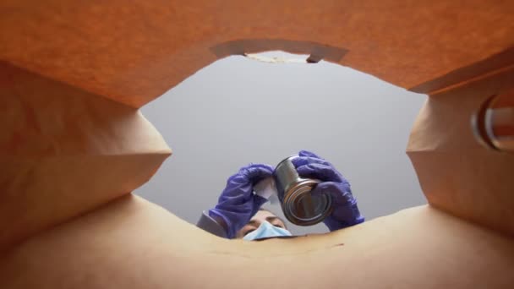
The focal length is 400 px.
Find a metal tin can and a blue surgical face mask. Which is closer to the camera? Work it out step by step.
Metal tin can: at (299, 196), depth ≈ 63.8 cm
Blue surgical face mask: at (266, 231), depth ≈ 95.3 cm
Comparison: 63.8 < 95.3
Closer: metal tin can
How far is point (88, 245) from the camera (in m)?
0.456
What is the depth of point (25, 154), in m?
0.398
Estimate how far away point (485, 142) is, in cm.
44.3
